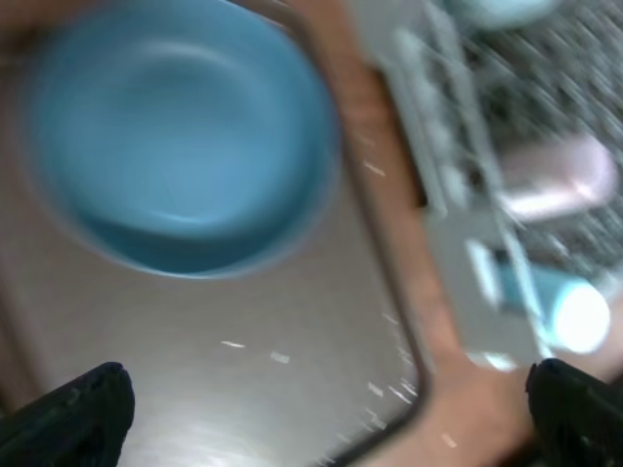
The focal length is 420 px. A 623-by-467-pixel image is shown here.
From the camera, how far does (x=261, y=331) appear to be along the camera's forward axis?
1.152 ft

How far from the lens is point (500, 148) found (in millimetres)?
436

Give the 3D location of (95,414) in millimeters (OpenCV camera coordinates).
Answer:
(-42, 35, 83)

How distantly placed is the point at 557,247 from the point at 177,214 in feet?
1.32

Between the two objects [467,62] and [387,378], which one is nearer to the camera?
[387,378]

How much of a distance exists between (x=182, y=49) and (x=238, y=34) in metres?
0.05

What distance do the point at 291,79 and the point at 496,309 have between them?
0.26 m

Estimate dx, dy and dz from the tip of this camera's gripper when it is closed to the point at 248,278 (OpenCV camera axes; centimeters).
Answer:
(-5.4, 0.3, 25.5)

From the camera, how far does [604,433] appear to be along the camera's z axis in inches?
2.74

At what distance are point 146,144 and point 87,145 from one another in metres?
0.04

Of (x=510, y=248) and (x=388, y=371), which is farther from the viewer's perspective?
(x=388, y=371)

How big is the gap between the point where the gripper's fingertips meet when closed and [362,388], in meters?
0.31

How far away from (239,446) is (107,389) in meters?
0.29

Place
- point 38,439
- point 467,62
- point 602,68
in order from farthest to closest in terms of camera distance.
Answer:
point 602,68, point 467,62, point 38,439

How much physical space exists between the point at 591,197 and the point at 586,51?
24.4 centimetres

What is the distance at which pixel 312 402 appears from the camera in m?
0.36

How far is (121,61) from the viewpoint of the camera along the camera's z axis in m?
0.31

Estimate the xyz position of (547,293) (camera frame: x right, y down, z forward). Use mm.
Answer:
(206, 53, 358)

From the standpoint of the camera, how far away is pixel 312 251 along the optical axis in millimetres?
371

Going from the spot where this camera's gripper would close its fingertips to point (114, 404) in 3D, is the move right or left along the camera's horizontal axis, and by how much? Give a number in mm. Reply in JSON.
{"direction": "left", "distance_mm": 44}

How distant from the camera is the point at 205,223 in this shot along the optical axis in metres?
0.34

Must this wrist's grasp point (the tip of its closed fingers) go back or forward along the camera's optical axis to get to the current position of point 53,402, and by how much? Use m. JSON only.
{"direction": "back", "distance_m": 0.022}

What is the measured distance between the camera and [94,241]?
0.27 metres

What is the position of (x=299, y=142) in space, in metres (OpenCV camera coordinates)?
(-0.010, -0.075, 0.345)

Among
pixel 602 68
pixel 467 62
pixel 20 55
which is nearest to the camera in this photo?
pixel 20 55

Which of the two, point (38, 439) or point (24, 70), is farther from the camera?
point (24, 70)

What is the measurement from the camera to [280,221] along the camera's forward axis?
329mm
